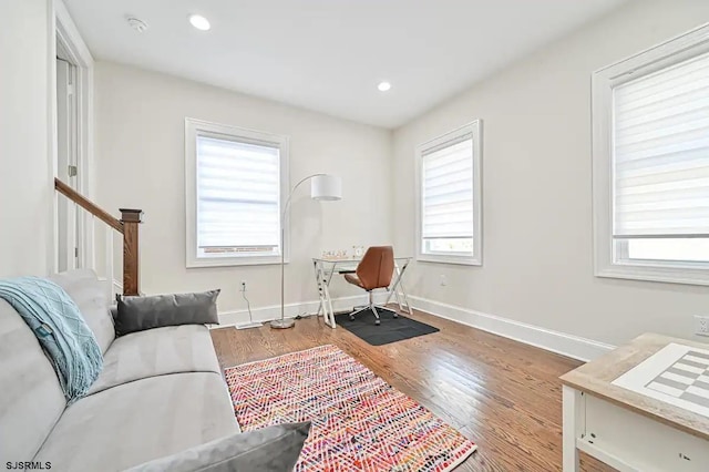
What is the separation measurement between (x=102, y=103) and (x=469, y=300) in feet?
13.5

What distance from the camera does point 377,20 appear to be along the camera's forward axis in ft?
7.45

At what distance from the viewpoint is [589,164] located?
2271mm

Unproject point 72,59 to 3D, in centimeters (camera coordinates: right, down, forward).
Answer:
(-236, -148, 248)

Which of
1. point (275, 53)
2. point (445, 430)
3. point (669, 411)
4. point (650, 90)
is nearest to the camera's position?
point (669, 411)

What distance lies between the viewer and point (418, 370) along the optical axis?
7.09ft

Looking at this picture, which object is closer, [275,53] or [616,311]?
[616,311]

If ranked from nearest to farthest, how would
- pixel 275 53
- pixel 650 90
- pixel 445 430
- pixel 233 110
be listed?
1. pixel 445 430
2. pixel 650 90
3. pixel 275 53
4. pixel 233 110

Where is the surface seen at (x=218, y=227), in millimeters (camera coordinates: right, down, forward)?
(-1497, -92, 3262)

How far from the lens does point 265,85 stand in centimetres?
320

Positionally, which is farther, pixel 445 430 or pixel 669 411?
pixel 445 430

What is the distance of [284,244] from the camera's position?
3549 mm

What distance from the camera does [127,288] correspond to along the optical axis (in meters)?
2.22

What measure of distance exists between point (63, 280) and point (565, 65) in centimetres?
366

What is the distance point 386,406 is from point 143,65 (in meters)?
3.62

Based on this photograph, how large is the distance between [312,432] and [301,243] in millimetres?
2505

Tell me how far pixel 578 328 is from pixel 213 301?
2769 millimetres

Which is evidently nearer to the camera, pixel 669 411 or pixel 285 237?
pixel 669 411

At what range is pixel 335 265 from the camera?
354 cm

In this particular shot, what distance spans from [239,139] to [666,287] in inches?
154

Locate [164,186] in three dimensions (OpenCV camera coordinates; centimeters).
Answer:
(-192, -50, 299)

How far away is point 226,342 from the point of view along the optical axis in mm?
2730

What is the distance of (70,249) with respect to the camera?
2.37 meters
